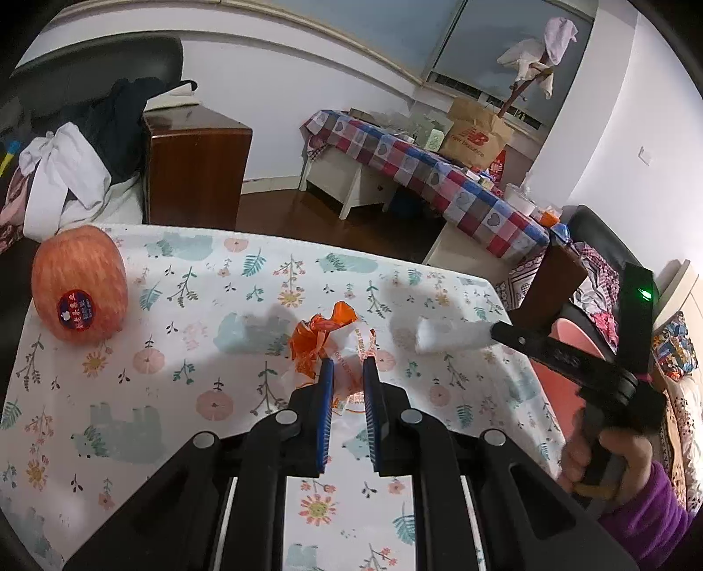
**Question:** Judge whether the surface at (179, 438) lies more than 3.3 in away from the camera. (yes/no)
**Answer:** yes

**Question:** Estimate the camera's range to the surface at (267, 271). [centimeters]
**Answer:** Estimated at 23.5 cm.

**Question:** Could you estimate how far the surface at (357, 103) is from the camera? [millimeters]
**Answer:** 1353 mm, roughly.

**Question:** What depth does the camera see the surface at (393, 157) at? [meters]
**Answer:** Maybe 1.095 m.

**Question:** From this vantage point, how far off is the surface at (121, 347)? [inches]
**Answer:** Approximately 5.3 in.

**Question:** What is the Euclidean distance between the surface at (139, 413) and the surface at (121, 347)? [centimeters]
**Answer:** roughly 5.1 cm

